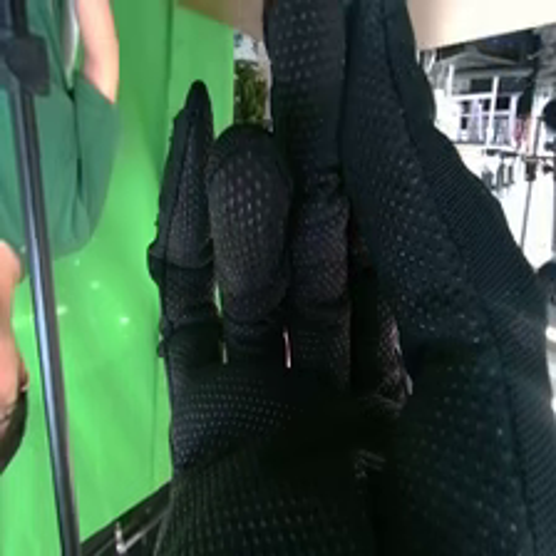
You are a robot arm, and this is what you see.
**Question:** Which is closer to the camera if you compare the spot at pixel (140, 420) and the spot at pixel (122, 26)?
**Answer:** the spot at pixel (122, 26)

